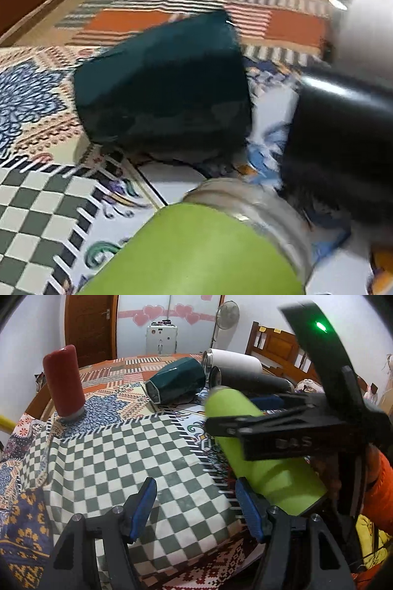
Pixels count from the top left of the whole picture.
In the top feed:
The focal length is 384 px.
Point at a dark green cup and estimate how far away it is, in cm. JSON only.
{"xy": [170, 90], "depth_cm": 17.3}
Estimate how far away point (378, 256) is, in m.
0.157
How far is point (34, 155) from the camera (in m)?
0.229
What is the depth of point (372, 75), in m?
0.170
